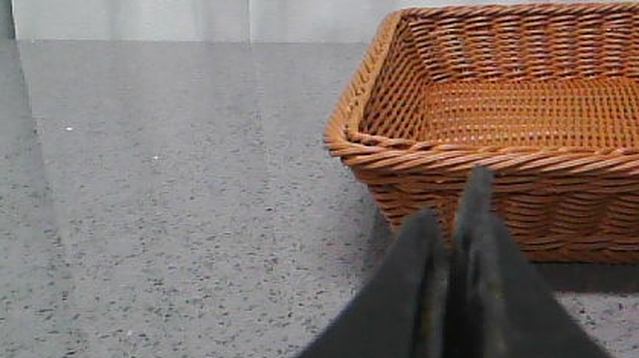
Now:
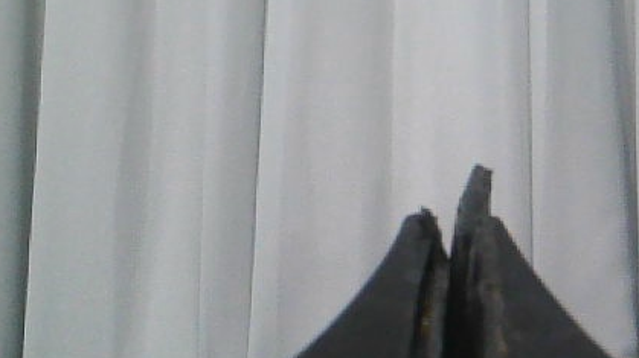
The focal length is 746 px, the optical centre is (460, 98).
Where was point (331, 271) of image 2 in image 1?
out of view
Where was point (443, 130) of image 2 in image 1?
out of view
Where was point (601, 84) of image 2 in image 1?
out of view
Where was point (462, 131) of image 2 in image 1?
out of view
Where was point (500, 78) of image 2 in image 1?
out of view
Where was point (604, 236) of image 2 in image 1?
out of view
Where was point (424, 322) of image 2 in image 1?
on the gripper
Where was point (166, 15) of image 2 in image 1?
out of view
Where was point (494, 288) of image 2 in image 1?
on the gripper
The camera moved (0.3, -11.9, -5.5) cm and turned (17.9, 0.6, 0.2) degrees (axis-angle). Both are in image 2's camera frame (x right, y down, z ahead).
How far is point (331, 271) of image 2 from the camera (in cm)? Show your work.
Match in image 1: out of view, so can't triangulate
Depth ≈ 83.6 cm
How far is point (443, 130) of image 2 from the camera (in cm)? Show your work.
Match in image 1: out of view, so can't triangulate
Depth ≈ 82.9 cm
